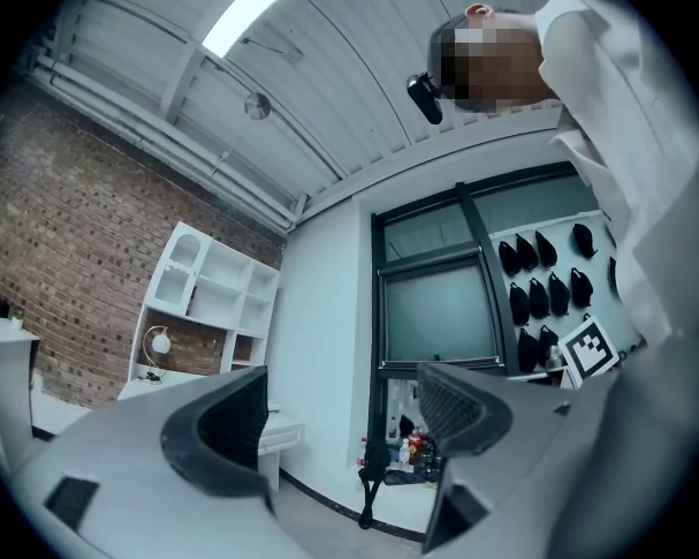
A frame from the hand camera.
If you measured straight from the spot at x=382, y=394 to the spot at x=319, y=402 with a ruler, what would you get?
Roughly 0.52 meters.
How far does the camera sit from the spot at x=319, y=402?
Roughly 1.11 meters.
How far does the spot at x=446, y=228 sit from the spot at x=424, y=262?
Roughly 0.50 meters.
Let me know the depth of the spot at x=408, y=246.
Roughly 1.69 meters.
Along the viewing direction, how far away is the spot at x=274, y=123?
Roughly 1.22 meters.
